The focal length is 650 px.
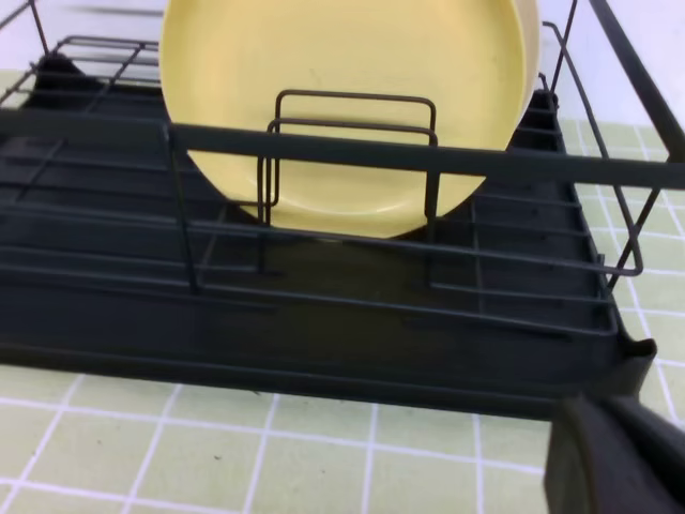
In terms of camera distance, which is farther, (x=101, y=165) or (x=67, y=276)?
(x=101, y=165)

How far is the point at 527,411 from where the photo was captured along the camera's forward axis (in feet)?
1.014

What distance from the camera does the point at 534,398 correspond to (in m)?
0.306

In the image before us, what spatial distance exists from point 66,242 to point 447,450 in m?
0.239

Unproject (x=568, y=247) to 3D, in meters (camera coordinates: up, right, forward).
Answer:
(0.017, 0.147, 0.405)

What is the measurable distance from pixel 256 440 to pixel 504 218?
0.222 metres

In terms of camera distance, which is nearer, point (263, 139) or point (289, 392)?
point (263, 139)

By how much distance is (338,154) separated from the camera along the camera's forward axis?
0.856 feet

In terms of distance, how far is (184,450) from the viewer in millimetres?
284

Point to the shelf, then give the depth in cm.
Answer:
[320, 320], 34.1 cm

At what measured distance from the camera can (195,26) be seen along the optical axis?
1.105 feet

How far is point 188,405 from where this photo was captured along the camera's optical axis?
30.2 cm

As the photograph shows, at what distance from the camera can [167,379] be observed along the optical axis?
1.025 feet

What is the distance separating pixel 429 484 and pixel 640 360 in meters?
0.129

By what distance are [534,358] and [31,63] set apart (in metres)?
0.427

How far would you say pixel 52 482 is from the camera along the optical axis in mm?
269

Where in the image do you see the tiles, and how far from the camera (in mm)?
(161, 450), 284 mm

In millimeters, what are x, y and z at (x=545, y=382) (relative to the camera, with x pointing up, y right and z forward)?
(-52, 104, 318)
